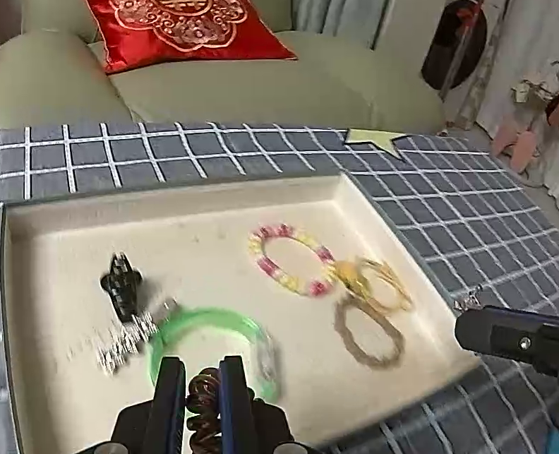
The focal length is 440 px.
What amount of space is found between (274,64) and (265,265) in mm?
690

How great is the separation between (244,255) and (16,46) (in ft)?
2.189

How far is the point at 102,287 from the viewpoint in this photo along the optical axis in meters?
0.263

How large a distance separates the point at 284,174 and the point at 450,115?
7.107 ft

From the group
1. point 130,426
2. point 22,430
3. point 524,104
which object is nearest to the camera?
point 130,426

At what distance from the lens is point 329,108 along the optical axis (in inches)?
32.02

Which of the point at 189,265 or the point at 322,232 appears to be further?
the point at 322,232

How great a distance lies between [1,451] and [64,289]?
4.62 inches

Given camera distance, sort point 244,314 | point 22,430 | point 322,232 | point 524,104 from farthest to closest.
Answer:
point 524,104, point 322,232, point 244,314, point 22,430

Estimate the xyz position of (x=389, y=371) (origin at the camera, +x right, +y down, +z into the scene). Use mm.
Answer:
(79, 98, 285)

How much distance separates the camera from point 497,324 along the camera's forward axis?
17.4cm

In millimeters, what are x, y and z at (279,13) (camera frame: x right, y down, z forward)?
(23, -661, 1242)

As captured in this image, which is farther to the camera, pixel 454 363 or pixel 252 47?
pixel 252 47

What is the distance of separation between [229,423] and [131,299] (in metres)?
0.186

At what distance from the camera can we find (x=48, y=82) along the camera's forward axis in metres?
0.591

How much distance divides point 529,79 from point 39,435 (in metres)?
2.510

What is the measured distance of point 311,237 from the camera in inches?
14.02

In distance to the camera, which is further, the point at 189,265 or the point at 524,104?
the point at 524,104

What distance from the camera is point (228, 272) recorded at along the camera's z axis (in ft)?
1.021

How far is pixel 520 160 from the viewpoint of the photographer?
2093 mm

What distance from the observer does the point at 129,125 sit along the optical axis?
0.429 m

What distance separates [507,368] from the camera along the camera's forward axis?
0.322m

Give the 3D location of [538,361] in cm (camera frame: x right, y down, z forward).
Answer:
(10.5, 4.9, 14.5)
